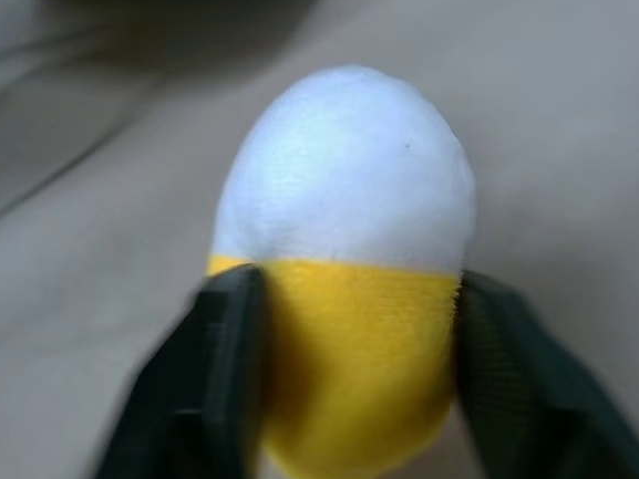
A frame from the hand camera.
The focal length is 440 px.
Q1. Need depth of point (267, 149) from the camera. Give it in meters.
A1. 0.095 meters

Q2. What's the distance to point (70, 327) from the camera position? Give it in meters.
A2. 0.138 meters

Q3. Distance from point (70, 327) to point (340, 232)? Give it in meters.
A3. 0.106 meters

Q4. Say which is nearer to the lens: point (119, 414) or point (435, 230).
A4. Point (119, 414)

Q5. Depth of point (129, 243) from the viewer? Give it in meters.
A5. 0.150 meters

